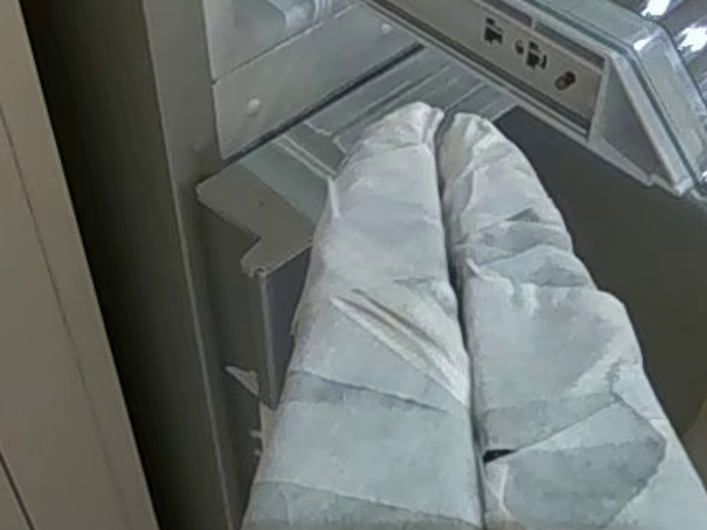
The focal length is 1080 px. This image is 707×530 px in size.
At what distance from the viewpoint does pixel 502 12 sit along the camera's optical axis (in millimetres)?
384

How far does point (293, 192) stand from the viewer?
0.475 m

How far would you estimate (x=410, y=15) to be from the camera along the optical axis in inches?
16.63

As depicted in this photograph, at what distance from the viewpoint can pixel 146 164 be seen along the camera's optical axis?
0.498 metres

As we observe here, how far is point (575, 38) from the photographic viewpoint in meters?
0.361

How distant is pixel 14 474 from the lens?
58.2 cm

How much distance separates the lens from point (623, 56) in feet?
1.152

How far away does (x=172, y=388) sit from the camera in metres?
0.622

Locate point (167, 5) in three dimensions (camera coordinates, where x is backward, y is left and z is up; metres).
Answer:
(-0.436, 0.076, 0.107)

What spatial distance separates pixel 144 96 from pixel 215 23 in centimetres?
4.5

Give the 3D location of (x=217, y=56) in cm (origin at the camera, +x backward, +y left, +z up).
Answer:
(-46.8, 6.0, 9.2)

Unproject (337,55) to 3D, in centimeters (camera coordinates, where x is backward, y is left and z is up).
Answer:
(-51.2, 0.8, 10.1)

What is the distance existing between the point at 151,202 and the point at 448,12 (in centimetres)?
18.4

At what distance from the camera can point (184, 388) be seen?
61.0cm
